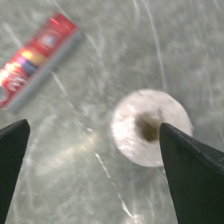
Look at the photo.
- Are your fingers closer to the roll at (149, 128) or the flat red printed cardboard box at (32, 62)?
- The roll — that one's closer.
